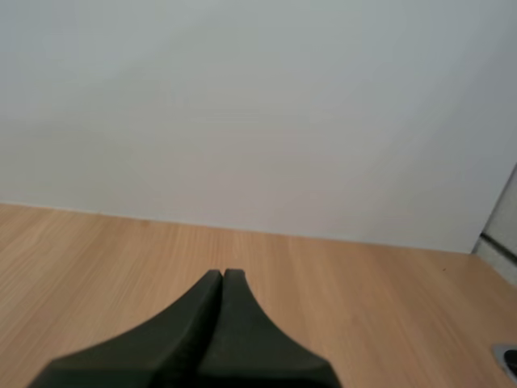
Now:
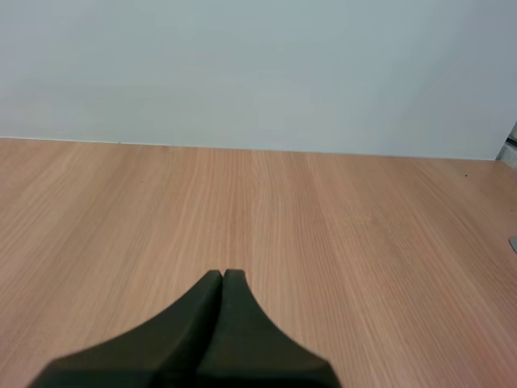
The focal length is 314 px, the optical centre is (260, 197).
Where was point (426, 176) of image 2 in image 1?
[405, 268]
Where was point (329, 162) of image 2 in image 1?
[310, 247]
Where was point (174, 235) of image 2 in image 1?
hidden
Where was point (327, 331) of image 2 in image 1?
out of view
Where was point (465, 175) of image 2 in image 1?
[443, 269]
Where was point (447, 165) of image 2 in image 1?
[425, 256]
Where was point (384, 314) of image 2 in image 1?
out of view
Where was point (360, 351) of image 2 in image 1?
out of view
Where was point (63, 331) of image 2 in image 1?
out of view
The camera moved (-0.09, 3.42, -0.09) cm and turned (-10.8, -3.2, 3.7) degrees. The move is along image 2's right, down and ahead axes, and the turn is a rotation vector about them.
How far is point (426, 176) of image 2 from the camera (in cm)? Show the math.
Same point in image 1: (405, 268)
Lens distortion: small
With the camera's turn undone = (405, 268) rotated by (10.8, 3.2, -3.7) degrees = (426, 199)
Shift in y = 199 - 176 = 23 px
Pixels from centre = 199 - 197 = 2 px
Depth = (focal length * move down - pixels from centre * move ahead) / shift = (314 * 3.42 - 2 * (-0.09)) / 23 = (1073.88 - (-0.18)) / 23 = 1074.06 / 23 = 46.7 cm
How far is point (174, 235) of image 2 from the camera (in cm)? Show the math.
Same point in image 1: hidden, so can't triangulate
Depth by eye ≈ 32.1 cm
